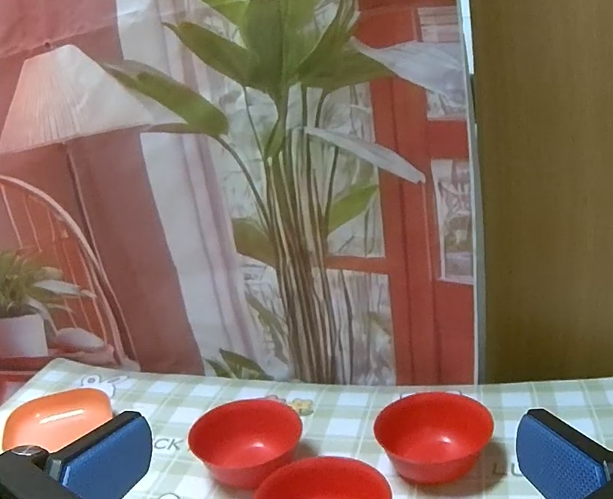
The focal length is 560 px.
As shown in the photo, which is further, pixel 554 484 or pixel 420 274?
pixel 420 274

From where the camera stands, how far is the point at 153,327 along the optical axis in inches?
31.51

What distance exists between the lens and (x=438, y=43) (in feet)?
1.878

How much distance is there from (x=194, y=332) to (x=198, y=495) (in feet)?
0.976

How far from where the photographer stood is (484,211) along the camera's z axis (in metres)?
0.639

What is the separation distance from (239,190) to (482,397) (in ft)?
1.264

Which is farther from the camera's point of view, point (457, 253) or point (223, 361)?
point (223, 361)

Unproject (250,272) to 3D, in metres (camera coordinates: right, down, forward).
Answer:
(-0.073, 0.029, 0.725)

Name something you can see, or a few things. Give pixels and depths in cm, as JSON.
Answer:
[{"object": "wooden panel", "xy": [587, 96], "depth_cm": 57.0}]

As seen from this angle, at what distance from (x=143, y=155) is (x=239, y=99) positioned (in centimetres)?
14.4

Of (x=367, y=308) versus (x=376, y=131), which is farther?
(x=367, y=308)

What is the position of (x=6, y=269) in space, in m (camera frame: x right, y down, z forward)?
(-0.463, 0.024, 0.781)

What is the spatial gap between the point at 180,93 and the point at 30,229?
30.8 cm

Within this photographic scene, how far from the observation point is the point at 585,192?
60.2 centimetres

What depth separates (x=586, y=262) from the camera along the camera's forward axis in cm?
62.7

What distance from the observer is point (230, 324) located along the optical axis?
76.9 centimetres

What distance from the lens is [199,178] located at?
0.681 m

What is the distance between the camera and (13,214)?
28.86 inches
